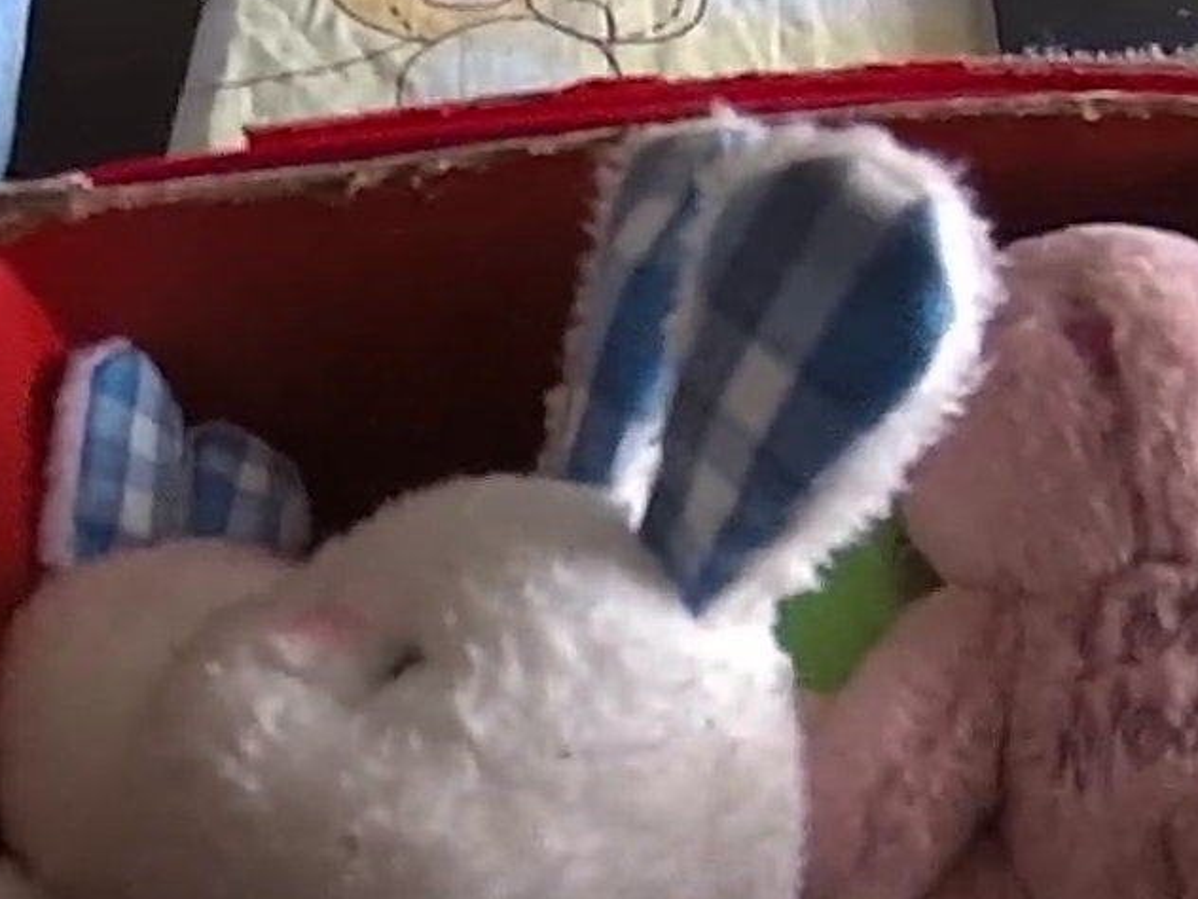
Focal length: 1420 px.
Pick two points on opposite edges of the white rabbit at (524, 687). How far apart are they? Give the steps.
True size ≈ 6.3 cm
Opposite edges: (232, 602), (801, 769)
Size in the image = sqrt((801 - 232)^2 + (769 - 602)^2) = 593 px
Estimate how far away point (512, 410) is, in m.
0.277
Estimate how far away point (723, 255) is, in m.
0.131
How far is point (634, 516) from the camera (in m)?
0.151
